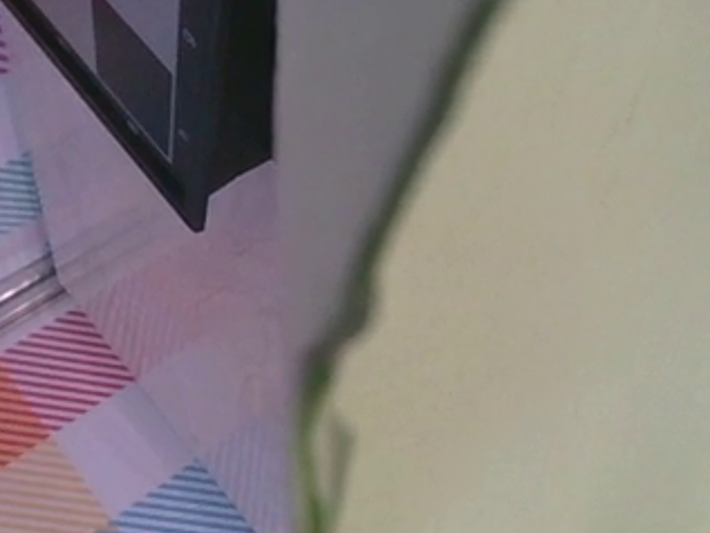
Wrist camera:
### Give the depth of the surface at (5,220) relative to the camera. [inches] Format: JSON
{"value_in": 25.9}

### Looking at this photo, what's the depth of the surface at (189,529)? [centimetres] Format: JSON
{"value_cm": 69.1}

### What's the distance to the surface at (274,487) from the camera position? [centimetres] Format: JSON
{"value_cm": 53.2}

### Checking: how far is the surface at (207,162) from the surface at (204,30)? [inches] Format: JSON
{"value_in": 2.0}

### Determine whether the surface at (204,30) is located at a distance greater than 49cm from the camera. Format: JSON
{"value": false}

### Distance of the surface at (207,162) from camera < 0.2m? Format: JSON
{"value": false}

